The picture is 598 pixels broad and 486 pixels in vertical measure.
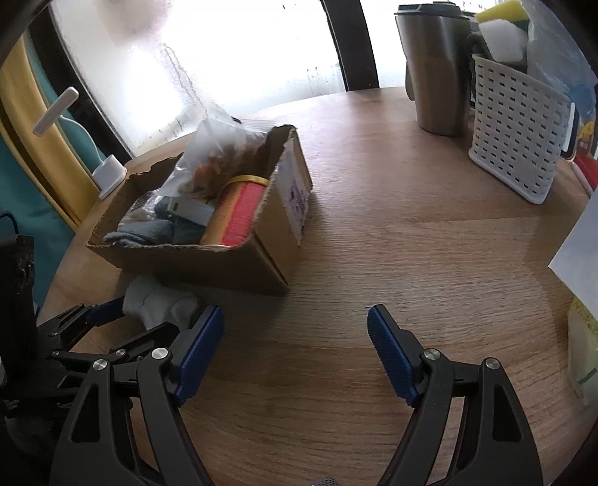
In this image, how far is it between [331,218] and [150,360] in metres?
0.17

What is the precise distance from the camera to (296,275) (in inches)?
6.83

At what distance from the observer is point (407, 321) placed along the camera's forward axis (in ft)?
0.42

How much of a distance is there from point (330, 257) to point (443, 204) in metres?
0.11

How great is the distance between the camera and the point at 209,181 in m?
0.16

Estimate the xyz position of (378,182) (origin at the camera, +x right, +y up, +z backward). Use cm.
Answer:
(7.9, 6.0, -20.5)

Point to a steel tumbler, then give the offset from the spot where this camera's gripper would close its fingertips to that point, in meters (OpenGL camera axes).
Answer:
(437,75), offset (0.150, 0.216, -0.029)

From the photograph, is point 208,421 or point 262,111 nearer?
point 208,421

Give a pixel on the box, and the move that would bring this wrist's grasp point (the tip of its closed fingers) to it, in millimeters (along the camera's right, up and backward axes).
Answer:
[277, 239], offset (-12, 40, -12)

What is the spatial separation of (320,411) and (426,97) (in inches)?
12.30

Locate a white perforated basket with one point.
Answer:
(519, 127)

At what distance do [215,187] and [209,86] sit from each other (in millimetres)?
477

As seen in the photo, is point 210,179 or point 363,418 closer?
point 363,418

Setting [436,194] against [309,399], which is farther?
[436,194]

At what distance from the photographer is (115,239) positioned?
0.15m

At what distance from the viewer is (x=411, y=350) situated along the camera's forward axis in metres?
0.07

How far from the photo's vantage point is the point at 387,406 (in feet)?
0.33

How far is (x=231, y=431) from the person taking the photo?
0.12m

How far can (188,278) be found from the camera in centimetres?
18.2

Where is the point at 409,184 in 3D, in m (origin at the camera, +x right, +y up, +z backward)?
(0.106, 0.057, -0.191)
